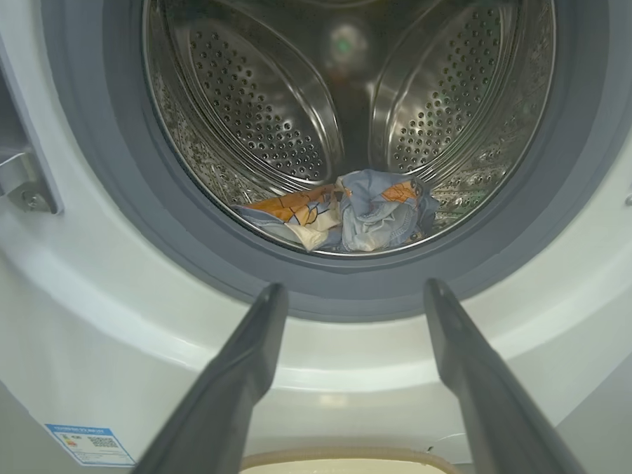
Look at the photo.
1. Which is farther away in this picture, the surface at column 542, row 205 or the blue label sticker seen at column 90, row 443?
the blue label sticker seen at column 90, row 443
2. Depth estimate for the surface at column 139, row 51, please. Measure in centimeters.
approx. 19.3 cm
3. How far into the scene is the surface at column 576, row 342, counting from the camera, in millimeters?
approx. 267 mm
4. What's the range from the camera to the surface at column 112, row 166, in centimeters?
approx. 19.8 cm
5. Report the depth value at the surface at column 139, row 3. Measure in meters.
approx. 0.176 m
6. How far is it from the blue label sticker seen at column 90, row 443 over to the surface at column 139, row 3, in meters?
approx. 0.438 m
